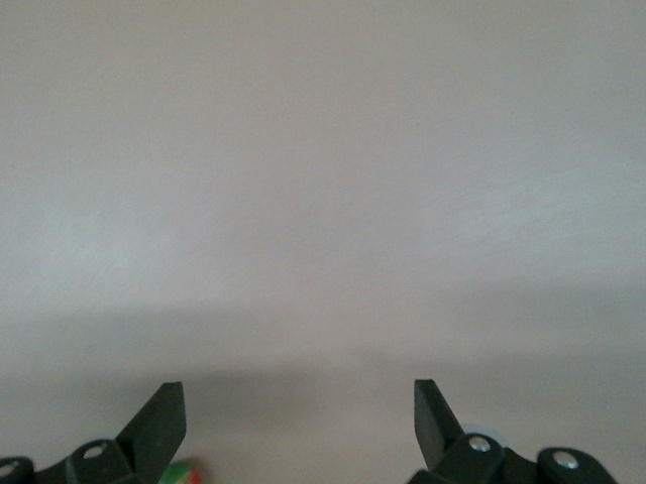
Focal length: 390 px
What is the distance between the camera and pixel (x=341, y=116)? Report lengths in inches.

12.4 in

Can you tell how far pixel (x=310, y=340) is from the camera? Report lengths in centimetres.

30.5 cm

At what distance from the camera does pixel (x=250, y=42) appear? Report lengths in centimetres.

32.2 cm

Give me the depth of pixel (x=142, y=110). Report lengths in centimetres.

32.2 cm

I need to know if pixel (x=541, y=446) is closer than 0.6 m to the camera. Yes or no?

Yes

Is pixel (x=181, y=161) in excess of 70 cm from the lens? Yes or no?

No

